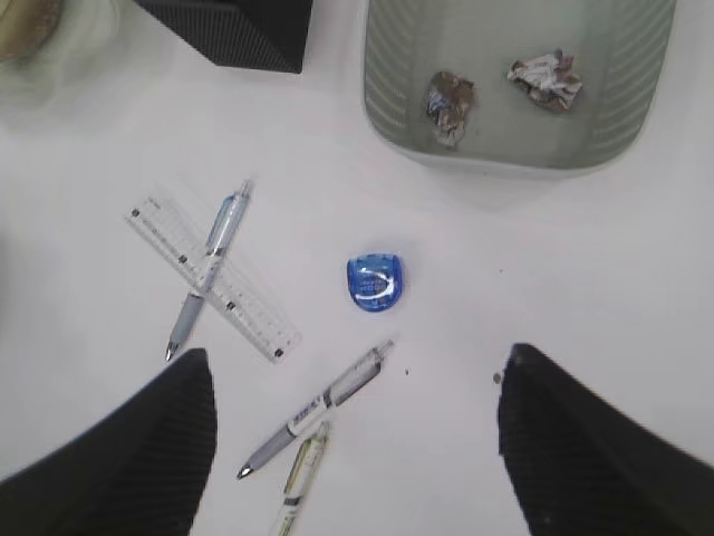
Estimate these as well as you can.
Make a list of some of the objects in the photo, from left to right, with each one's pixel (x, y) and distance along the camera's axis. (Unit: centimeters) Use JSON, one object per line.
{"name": "clear ruler", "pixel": [157, 219], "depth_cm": 42.8}
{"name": "pen", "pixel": [232, 210], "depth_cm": 40.8}
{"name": "black box", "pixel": [266, 35], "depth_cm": 34.8}
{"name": "pen", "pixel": [308, 458], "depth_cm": 38.5}
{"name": "pen", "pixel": [368, 366], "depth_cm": 37.9}
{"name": "blue plastic cap", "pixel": [375, 280], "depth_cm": 37.1}
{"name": "crumpled wrapper", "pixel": [450, 97], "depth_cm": 36.4}
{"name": "crumpled wrapper", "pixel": [549, 80], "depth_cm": 33.5}
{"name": "gray bin", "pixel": [619, 47], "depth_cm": 34.7}

